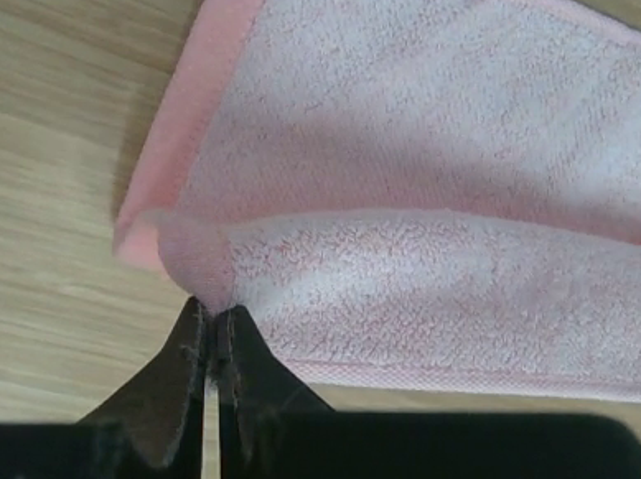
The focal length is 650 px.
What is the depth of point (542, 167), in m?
0.23
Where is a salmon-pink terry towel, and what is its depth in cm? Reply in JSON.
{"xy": [455, 183], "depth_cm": 22.8}
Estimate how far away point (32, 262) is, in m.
0.22
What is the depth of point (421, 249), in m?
0.20
